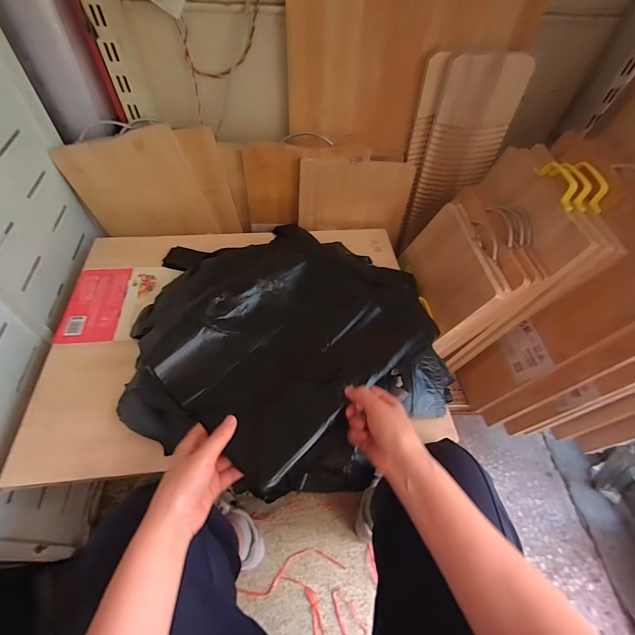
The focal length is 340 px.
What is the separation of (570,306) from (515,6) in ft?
1.820

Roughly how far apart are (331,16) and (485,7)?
0.264 meters

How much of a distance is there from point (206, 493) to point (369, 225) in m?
0.665

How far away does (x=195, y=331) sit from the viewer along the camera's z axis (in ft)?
1.680

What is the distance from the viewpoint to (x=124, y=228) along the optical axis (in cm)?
76.4

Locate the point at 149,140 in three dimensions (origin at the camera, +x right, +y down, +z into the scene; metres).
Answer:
(-0.336, -0.354, 0.681)

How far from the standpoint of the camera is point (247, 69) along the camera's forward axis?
67.7 cm

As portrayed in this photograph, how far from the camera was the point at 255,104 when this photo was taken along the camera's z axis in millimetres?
724

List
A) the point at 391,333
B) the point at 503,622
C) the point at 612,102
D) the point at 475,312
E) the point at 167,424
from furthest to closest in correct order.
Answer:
the point at 612,102 > the point at 475,312 > the point at 391,333 > the point at 167,424 > the point at 503,622

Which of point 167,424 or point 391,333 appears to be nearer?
point 167,424

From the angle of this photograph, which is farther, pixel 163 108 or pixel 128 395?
pixel 163 108

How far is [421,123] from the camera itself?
28.14 inches

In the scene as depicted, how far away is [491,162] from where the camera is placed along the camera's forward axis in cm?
73.0

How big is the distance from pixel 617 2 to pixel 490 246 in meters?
0.484

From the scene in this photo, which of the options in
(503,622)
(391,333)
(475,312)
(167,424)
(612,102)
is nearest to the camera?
(503,622)

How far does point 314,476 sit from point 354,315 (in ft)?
0.837

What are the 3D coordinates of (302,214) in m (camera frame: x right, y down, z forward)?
(-0.035, -0.238, 0.789)

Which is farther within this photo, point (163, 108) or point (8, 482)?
point (163, 108)

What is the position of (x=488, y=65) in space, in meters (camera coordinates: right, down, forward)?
(0.306, -0.452, 0.610)

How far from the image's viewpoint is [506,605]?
0.937 ft

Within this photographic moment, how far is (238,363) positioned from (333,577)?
0.562 meters

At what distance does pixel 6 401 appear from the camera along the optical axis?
1.803 feet

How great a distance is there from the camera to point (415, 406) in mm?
522
